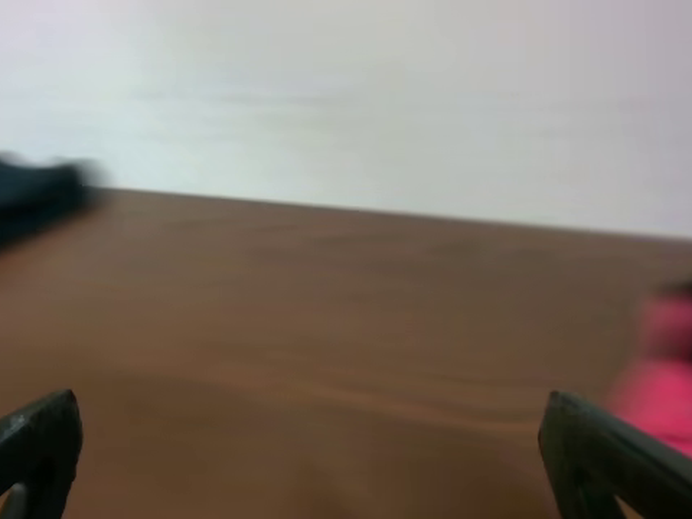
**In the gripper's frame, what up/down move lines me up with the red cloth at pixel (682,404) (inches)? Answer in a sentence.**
Move 5.7 in down.

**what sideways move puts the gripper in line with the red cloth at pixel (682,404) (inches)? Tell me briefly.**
Close to 9.7 in right.

